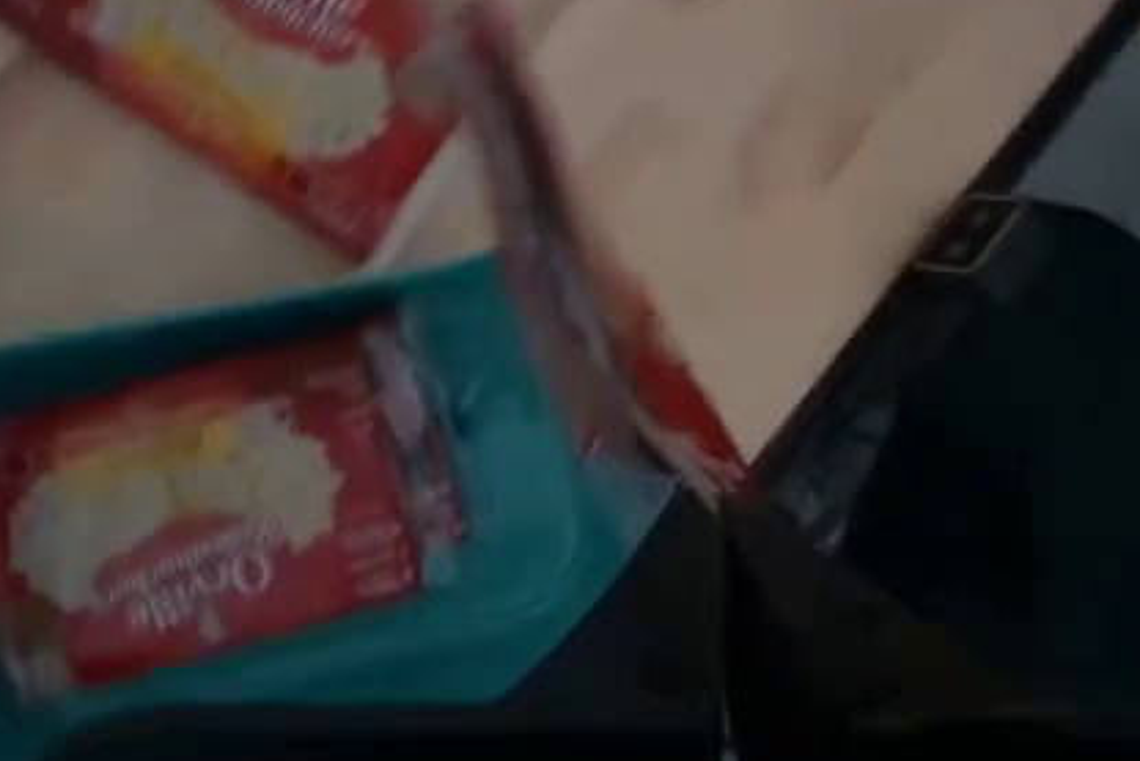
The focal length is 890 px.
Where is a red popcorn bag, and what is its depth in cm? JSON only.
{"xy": [182, 517], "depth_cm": 32.5}
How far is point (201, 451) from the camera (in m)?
0.323
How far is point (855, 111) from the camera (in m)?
0.415
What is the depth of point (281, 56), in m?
0.336
